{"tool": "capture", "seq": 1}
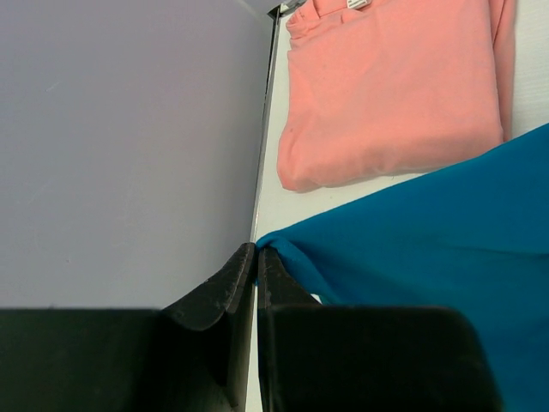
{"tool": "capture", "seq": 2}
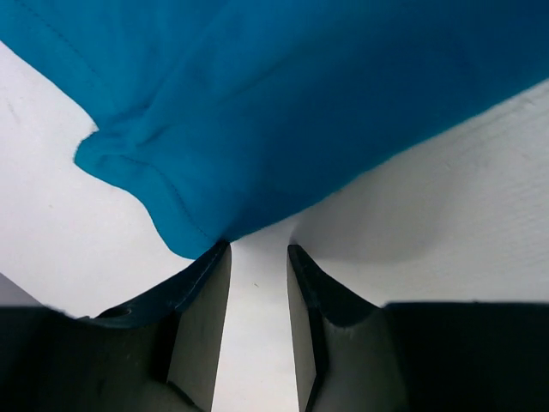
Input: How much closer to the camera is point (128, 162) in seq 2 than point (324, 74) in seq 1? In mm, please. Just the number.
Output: 266
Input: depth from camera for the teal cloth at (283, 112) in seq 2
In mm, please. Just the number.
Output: 107
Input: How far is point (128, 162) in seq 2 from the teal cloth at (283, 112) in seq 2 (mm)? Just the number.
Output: 71
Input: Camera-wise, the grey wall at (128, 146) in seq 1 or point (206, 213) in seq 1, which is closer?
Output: grey wall at (128, 146) in seq 1
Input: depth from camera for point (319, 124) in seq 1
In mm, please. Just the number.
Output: 393
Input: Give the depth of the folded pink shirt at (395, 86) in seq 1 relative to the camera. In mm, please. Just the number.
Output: 328
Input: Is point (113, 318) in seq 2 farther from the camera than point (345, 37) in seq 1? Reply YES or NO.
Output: NO.
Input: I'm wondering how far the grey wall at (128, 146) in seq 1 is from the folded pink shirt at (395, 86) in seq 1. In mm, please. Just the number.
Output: 314
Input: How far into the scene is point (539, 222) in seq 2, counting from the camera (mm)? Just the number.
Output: 105
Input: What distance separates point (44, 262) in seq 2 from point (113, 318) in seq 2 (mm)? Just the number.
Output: 220
